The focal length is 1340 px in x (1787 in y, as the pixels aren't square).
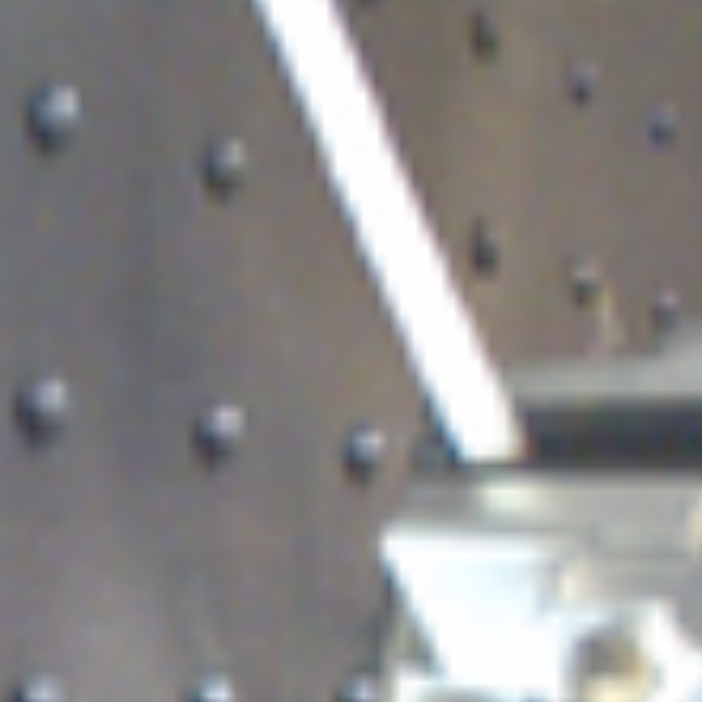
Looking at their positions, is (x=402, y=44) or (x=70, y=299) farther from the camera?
(x=402, y=44)

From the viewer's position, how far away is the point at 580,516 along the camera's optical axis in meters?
0.126

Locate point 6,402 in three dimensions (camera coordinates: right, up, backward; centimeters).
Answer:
(-3.6, -0.4, -13.8)

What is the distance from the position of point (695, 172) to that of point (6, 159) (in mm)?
142

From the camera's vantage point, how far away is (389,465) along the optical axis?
0.179 metres

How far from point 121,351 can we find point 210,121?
25 millimetres

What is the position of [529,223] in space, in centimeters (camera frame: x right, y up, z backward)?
(2.7, 1.5, -20.4)

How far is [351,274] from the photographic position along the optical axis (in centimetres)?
17.6

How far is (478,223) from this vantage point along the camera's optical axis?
0.196 m

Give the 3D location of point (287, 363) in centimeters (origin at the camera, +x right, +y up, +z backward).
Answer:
(-0.8, -0.1, -16.7)

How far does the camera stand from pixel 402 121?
0.185 meters

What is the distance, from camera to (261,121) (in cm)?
16.6

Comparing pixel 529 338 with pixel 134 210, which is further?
pixel 529 338

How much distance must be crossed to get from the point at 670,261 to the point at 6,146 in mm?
131

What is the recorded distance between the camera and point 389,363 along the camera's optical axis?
18.0cm

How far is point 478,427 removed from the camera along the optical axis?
0.456 ft

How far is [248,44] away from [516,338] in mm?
57

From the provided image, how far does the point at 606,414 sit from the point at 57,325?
0.059 meters

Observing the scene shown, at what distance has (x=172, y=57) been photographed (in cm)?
15.7

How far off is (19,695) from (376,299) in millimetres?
65

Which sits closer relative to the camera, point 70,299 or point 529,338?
point 70,299
